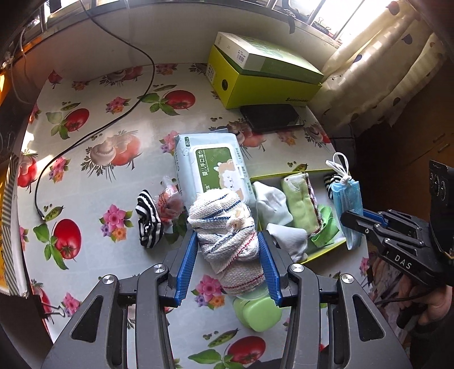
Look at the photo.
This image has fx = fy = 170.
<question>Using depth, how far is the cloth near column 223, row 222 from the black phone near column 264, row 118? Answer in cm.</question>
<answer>32.2</answer>
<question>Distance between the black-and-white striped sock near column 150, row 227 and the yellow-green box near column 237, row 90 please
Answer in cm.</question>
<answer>29.5</answer>
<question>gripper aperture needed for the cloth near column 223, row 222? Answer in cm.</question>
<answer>4.0</answer>
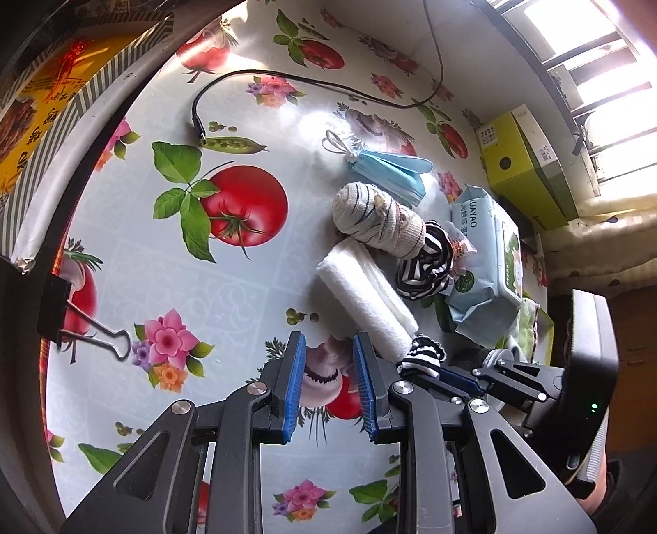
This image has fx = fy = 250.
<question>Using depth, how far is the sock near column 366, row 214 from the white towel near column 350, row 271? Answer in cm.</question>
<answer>4.4</answer>
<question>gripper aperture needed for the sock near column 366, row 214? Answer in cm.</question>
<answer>4.2</answer>
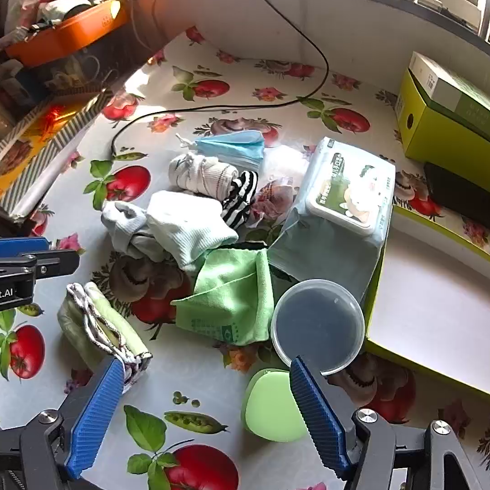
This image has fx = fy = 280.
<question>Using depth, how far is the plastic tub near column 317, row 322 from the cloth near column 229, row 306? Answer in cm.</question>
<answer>7.8</answer>
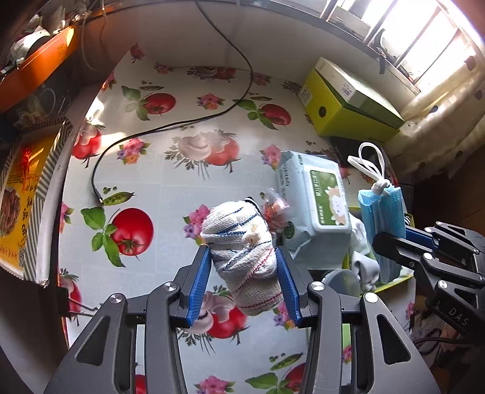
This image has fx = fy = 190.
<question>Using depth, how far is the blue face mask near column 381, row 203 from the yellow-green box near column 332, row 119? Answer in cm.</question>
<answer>29.3</answer>
